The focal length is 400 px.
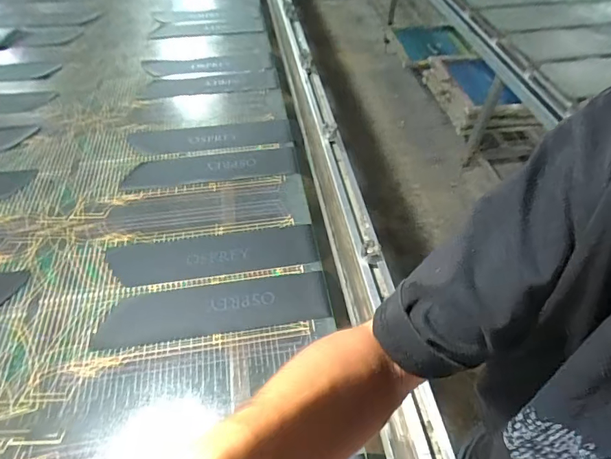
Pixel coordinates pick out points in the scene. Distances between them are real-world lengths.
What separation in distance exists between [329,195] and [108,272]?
0.493m

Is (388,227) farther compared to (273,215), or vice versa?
(388,227)

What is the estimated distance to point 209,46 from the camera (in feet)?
5.183

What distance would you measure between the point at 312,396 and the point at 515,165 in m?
2.561

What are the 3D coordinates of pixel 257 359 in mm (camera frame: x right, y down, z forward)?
(-81, 222, 683)

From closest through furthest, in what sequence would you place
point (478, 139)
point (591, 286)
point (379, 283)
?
point (591, 286) < point (379, 283) < point (478, 139)

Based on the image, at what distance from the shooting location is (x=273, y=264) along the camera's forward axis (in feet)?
2.628

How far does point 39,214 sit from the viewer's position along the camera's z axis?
0.883 m

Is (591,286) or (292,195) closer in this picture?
(591,286)

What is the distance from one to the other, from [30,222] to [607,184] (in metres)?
1.003

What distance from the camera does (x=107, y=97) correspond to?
1135 mm

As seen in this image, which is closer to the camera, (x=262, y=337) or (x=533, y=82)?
(x=262, y=337)

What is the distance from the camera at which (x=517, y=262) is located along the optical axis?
0.242 metres

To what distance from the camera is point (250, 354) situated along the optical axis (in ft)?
2.255

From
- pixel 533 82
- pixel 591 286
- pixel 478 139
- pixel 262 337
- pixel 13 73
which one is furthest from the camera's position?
pixel 478 139

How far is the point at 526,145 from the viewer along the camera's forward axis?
2.389 meters

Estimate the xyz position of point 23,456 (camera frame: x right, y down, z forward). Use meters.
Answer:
(-0.415, 0.334, 0.588)

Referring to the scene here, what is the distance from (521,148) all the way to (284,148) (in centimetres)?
188.9

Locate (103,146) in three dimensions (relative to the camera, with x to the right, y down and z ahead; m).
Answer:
(-0.518, -0.214, 1.024)

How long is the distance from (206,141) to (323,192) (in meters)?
0.355

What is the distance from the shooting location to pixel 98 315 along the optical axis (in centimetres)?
73.2

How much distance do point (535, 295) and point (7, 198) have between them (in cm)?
106.2

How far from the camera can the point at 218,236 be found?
85.1 centimetres
